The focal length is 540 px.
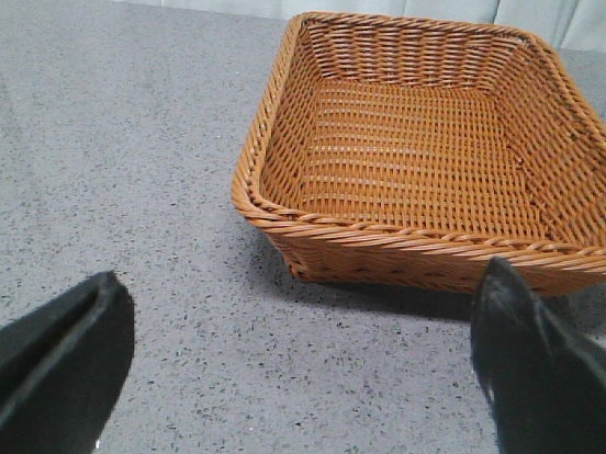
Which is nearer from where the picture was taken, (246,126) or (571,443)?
(571,443)

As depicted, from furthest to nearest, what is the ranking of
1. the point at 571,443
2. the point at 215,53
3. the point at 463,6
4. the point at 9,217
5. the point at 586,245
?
the point at 463,6 → the point at 215,53 → the point at 9,217 → the point at 586,245 → the point at 571,443

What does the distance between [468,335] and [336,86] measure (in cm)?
30.6

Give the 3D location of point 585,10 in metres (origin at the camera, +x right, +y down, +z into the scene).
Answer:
(0.356, -0.273, 0.661)

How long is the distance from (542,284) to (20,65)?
517 mm

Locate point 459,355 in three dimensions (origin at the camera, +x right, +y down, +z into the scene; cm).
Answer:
(8.5, 7.0, 29.6)

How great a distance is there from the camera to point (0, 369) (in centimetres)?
6.8

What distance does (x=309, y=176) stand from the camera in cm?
40.3

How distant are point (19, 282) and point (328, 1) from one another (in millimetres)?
529

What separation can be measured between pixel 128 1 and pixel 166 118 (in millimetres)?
334

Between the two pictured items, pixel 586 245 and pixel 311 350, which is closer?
pixel 311 350

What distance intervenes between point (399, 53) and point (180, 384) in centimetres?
39.2

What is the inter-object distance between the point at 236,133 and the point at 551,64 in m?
0.280

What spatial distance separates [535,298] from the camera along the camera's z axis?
0.287 feet

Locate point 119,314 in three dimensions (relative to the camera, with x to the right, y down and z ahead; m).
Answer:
(-0.031, 0.015, 0.094)

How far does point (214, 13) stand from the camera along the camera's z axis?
702 millimetres

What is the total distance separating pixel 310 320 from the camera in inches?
12.12

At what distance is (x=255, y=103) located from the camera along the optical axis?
51.1 cm

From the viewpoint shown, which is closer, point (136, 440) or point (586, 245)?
point (136, 440)

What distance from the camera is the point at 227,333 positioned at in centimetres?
29.8

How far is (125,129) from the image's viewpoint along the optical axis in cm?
45.6

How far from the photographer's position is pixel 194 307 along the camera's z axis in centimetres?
31.1

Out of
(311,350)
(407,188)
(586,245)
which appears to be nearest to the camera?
(311,350)
